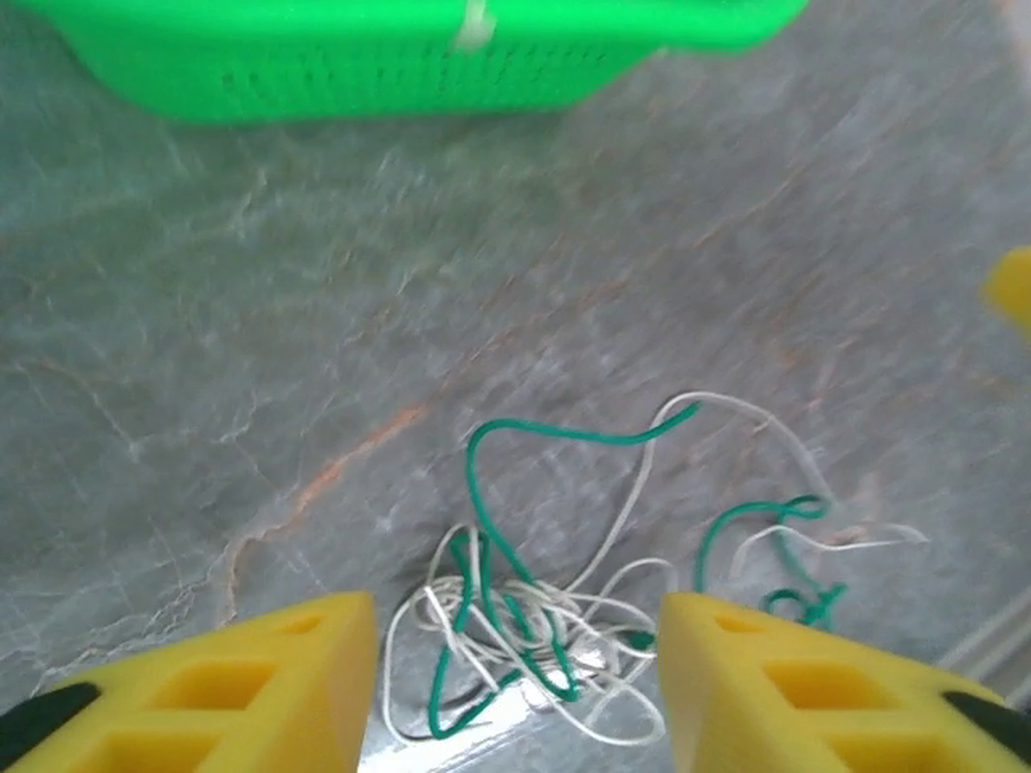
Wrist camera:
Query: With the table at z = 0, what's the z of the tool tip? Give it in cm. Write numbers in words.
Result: Twelve centimetres
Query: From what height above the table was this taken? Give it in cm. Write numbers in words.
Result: Twenty-one centimetres
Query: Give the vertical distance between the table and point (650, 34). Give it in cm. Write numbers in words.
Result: Ten centimetres
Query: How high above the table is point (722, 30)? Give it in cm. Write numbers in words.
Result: Ten centimetres
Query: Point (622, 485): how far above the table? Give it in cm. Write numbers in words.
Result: Zero centimetres
